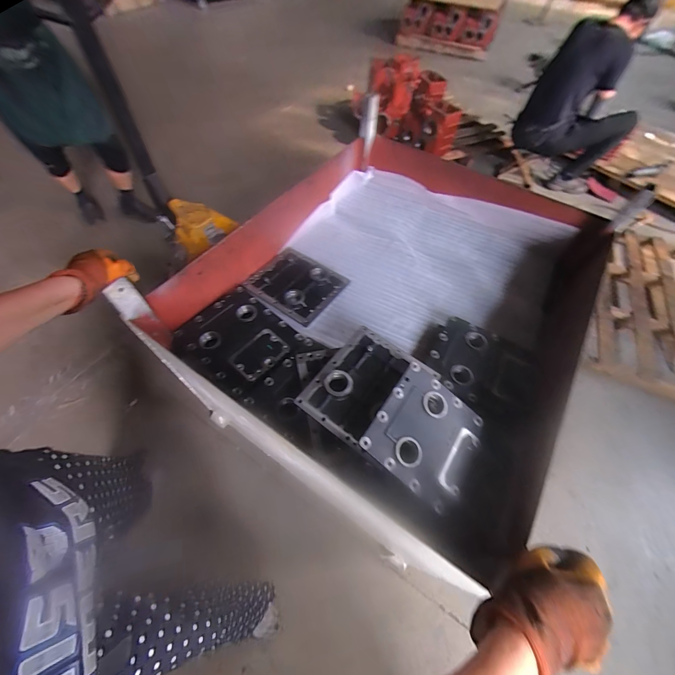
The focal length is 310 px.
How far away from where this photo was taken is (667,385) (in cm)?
138.4

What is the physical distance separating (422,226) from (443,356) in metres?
0.549

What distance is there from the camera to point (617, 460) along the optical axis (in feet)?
4.318

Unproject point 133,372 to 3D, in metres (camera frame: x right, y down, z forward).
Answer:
(-0.843, 0.143, 1.278)

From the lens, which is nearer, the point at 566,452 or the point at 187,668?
the point at 187,668

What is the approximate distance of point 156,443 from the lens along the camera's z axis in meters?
1.187

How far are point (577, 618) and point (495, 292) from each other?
0.806 meters

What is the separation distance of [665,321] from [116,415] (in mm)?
2593

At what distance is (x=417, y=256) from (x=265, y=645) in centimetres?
124.8

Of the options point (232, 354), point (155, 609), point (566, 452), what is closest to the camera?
point (155, 609)

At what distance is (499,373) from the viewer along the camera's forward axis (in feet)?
2.444

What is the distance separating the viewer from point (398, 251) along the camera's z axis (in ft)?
3.346

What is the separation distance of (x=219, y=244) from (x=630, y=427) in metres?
1.845

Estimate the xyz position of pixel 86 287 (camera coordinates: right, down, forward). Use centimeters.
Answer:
(-37.5, -7.5, 46.1)

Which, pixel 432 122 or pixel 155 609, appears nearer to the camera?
pixel 155 609

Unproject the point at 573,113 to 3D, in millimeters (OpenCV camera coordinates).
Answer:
(1511, -1432, 1978)

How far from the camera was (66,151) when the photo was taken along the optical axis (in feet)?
4.240

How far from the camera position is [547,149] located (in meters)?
2.197

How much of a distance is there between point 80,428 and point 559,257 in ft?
5.791

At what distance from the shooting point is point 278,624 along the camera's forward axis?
35.63 inches

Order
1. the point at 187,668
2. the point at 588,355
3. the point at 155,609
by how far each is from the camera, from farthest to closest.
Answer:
the point at 588,355
the point at 187,668
the point at 155,609

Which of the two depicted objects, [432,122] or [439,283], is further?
[432,122]

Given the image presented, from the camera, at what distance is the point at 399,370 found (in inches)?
26.81
